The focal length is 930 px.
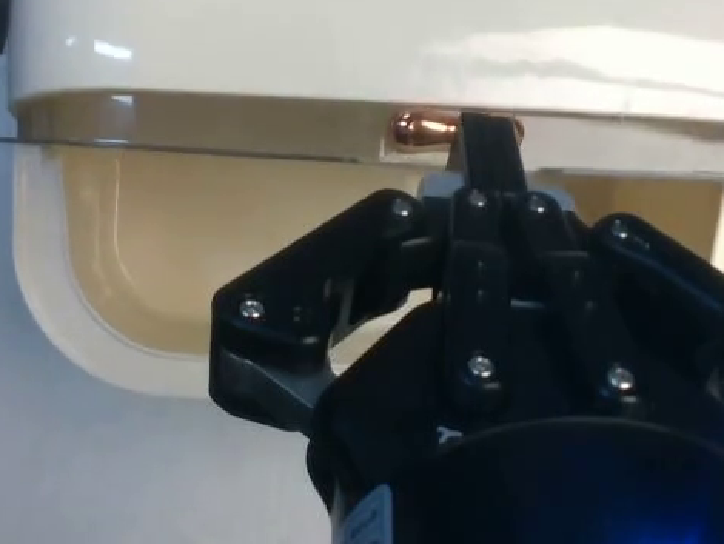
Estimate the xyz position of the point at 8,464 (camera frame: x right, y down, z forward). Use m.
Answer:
(-0.217, 0.118, 0.571)

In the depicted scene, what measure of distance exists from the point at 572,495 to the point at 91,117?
242mm

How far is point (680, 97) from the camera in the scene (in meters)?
0.32

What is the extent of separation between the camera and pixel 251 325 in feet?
0.51

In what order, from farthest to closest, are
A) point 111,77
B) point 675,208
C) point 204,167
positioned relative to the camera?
point 204,167, point 675,208, point 111,77

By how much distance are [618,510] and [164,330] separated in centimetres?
45.0

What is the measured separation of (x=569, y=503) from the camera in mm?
113

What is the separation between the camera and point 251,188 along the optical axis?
574mm

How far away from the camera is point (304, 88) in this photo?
30.8 centimetres

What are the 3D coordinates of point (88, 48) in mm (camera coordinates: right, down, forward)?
(-90, -73, 310)

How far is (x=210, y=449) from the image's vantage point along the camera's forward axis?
1.897ft

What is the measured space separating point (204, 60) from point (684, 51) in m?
0.16

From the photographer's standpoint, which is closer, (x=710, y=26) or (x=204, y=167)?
(x=710, y=26)

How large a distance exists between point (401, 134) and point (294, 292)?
6.39 inches

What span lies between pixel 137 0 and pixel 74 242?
0.549 feet

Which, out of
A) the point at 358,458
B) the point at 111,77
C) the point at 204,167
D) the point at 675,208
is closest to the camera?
the point at 358,458

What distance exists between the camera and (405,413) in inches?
5.45

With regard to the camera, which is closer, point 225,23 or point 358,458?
point 358,458

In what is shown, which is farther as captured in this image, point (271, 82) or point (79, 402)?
point (79, 402)

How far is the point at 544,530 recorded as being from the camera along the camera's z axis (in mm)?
110

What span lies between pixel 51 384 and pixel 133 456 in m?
0.07

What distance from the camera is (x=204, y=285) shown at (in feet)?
1.87

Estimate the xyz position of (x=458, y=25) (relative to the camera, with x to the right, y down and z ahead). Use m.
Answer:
(0.032, -0.082, 0.318)
